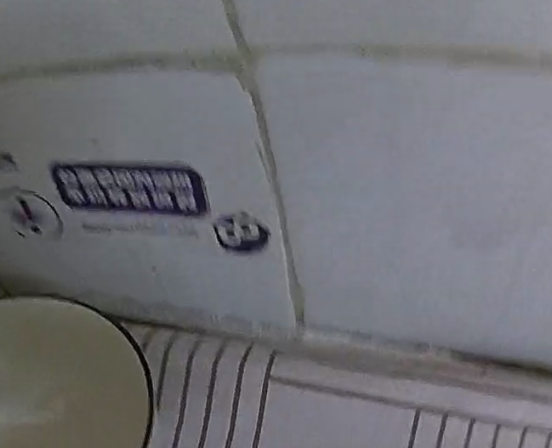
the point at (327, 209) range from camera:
22.4 centimeters.
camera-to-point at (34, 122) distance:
22.4 centimeters.
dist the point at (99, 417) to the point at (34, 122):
11.2 centimeters.
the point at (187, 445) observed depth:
22.8 centimeters.
